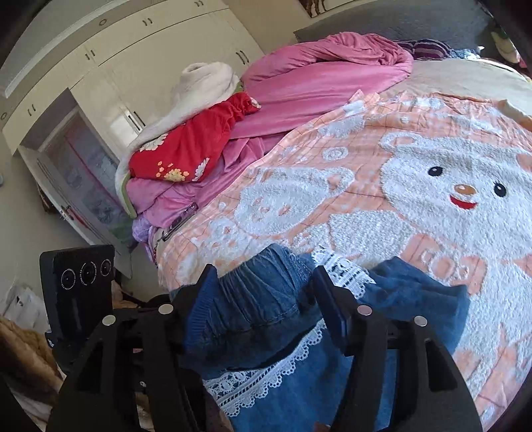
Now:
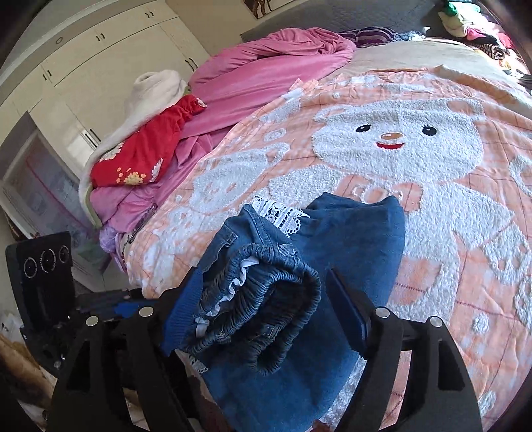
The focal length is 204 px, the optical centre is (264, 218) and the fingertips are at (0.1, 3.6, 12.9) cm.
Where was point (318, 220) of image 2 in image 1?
[385, 291]
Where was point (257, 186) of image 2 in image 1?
[315, 218]
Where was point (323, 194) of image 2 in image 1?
[394, 258]
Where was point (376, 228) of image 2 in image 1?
[444, 322]
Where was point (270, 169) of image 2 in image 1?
[331, 200]
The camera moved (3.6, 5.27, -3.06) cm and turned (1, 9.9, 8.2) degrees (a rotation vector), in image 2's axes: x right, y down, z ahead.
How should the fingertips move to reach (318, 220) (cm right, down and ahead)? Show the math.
In image 1: (385, 291)
Lens distortion: too large to triangulate
Estimated depth ≈ 19.7 cm
Right of the camera ≈ 5.4 cm
Down from the camera ≈ 0.1 cm
Offset = (right, down, depth) − fingertips = (5.4, 0.1, 19.7) − (0.1, 3.6, 12.9) = (5.3, -3.5, 6.8) cm
Between the fingers? no
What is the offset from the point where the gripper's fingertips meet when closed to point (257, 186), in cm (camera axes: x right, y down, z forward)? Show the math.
In image 1: (315, 218)
Lens distortion: small
Corrected for the turn = (315, 218) rotated by (-1, -9.9, -8.2) degrees = (279, 217)
Disparity in y = 217 − 186 = 31 px
Pixels from centre = 217 − 218 = -1 px
Depth = (focal length × move down − pixels from centre × move ahead) / disparity = (204 × 5.27 − (-1) × (-3.06)) / 31 = (1075.08 − 3.06) / 31 = 1072.02 / 31 = 34.6 cm
Right of the camera = (x − centre x) × depth / focal length = (257 − 264) × 34.6 / 204 = -1.2 cm
Down from the camera = (y − centre y) × depth / focal length = (186 − 218) × 34.6 / 204 = -5.4 cm
Offset = (right, down, depth) − fingertips = (-1.2, -5.4, 34.6) − (0.1, 3.6, 12.9) = (-1.3, -9.0, 21.7) cm
Between the fingers? no
